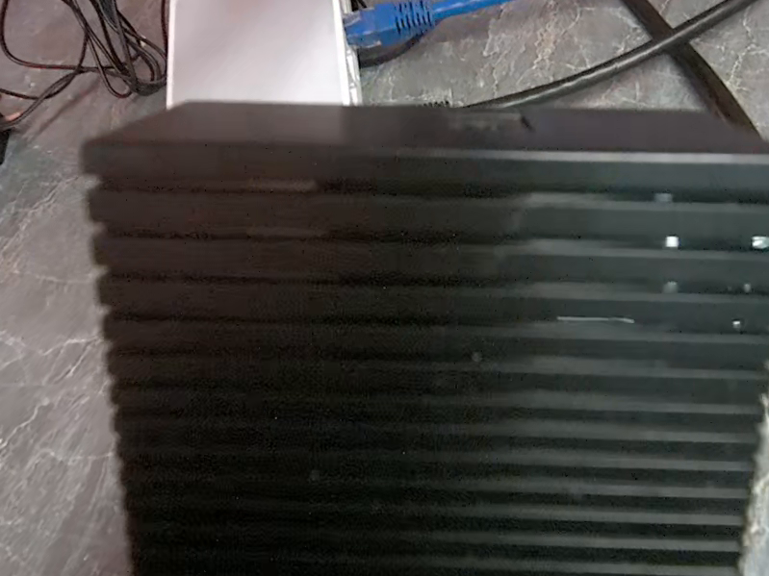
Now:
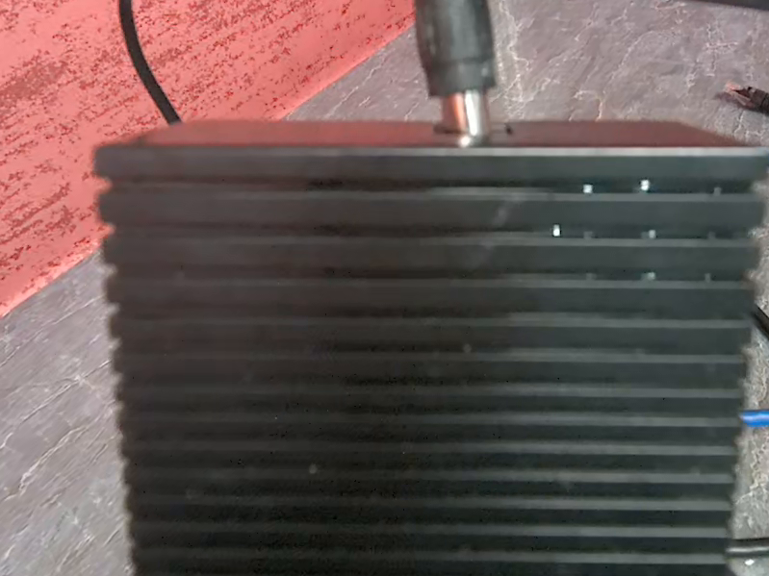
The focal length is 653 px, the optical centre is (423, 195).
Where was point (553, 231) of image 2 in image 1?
moved
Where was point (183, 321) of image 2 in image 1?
moved
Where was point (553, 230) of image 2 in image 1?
moved
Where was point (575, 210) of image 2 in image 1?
moved
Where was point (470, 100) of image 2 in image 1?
moved
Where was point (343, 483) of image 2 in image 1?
moved
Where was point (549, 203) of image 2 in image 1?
moved
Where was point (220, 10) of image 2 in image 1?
out of view
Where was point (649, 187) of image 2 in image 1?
moved
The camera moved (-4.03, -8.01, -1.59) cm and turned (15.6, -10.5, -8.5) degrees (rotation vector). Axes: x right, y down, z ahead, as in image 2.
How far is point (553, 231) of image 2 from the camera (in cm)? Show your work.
Match in image 1: it moved, so can't triangulate
Depth ≈ 6.7 cm
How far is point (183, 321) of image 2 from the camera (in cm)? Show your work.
Match in image 1: it moved, so can't triangulate
Depth ≈ 6.9 cm
